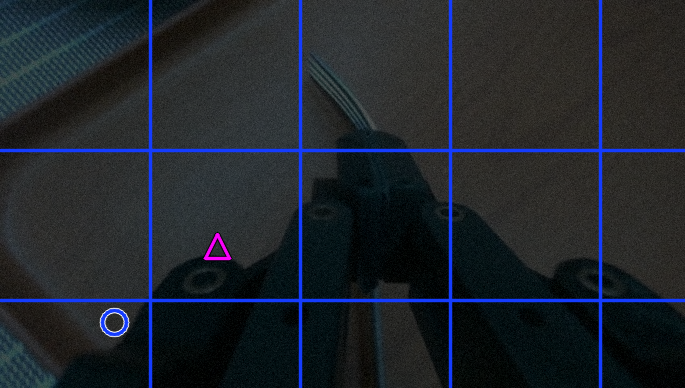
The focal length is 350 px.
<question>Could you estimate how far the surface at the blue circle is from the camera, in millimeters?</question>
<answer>112 mm or so.</answer>
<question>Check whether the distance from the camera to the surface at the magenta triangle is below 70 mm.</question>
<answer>Nope</answer>
